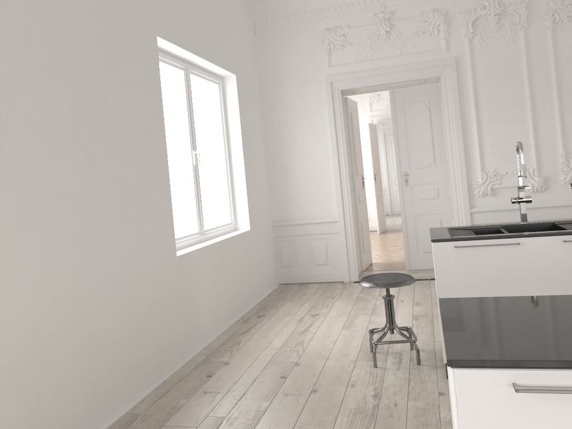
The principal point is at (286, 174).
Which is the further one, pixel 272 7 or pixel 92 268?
pixel 272 7

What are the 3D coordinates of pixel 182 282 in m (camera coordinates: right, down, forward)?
(-0.83, 0.87, 3.99)

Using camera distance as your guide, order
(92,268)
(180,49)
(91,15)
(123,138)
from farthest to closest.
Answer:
(180,49) > (123,138) > (91,15) > (92,268)

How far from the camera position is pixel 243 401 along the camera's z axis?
3077mm

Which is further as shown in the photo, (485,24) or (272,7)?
(272,7)

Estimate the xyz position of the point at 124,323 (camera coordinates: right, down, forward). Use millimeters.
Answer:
(-1044, 956, 3188)

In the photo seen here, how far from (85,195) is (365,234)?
479 centimetres

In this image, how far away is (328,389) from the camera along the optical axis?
3139 mm

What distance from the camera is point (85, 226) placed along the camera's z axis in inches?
115

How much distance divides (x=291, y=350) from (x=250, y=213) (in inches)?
81.0

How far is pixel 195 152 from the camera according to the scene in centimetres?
478

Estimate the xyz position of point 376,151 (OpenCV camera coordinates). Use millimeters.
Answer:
(2022, -532, 10998)

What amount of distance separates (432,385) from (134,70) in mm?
2920

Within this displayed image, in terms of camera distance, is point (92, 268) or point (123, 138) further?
point (123, 138)

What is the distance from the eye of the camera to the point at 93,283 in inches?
115

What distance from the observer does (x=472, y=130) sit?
19.0 ft

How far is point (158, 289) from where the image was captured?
363cm

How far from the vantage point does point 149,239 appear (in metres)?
3.57

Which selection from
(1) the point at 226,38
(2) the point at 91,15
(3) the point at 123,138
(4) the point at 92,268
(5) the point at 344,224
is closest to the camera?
(4) the point at 92,268

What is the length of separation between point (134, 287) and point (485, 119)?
4.38m

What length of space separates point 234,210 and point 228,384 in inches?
99.0

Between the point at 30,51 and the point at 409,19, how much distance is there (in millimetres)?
4544

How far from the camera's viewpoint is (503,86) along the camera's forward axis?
18.7ft
